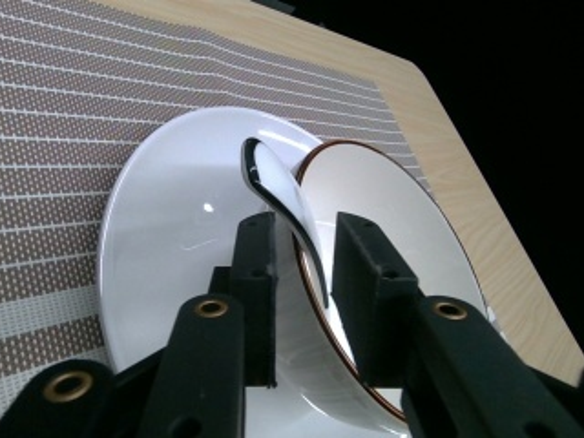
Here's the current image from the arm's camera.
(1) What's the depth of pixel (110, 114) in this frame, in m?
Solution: 0.180 metres
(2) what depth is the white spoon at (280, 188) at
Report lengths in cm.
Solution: 8.2 centimetres
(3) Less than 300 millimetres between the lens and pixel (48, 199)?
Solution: yes
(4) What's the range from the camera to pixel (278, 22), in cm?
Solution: 33.1 centimetres
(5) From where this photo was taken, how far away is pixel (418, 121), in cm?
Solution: 44.6 centimetres
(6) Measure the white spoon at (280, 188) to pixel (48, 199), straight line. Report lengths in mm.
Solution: 109 millimetres
